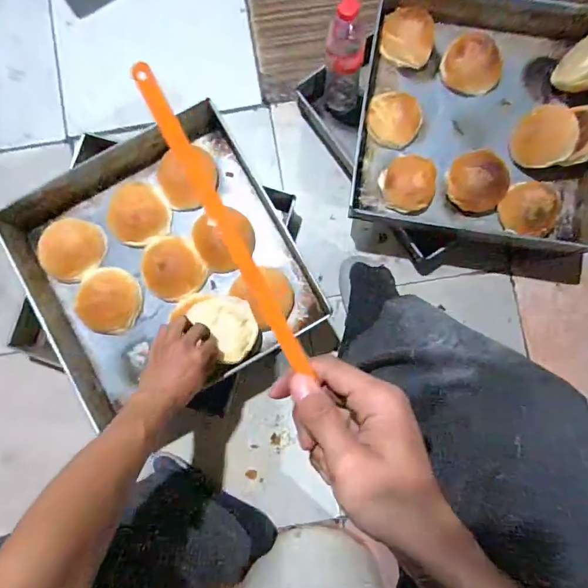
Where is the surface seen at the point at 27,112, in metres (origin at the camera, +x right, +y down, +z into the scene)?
(-0.555, -0.378, 0.859)

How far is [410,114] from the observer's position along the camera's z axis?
73.3cm

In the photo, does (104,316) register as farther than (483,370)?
Yes

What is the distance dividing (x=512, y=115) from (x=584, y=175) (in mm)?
171

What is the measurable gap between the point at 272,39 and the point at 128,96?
0.339 meters

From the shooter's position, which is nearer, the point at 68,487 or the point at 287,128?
the point at 68,487

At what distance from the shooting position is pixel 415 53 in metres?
0.750

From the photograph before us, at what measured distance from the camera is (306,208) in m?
0.817

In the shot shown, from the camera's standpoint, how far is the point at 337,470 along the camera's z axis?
22.6cm

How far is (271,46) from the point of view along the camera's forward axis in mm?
846

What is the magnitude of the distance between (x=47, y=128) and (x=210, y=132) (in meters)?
0.401

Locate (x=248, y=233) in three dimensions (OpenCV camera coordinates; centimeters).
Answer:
(-7.9, -10.4, 71.5)

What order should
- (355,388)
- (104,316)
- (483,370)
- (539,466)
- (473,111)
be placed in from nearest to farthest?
1. (355,388)
2. (539,466)
3. (483,370)
4. (104,316)
5. (473,111)

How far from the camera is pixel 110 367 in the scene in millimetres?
705

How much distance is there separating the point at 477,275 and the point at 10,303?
0.925m

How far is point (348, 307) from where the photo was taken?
78.0cm

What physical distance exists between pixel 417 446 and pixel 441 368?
169mm

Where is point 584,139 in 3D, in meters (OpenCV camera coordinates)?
(0.483, -0.257, 0.685)

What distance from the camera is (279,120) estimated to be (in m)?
0.828

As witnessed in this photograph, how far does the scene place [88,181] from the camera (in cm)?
73.0

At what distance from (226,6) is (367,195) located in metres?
0.543

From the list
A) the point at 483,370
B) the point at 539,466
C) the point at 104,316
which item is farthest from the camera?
the point at 104,316

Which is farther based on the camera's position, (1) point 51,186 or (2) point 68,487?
(1) point 51,186
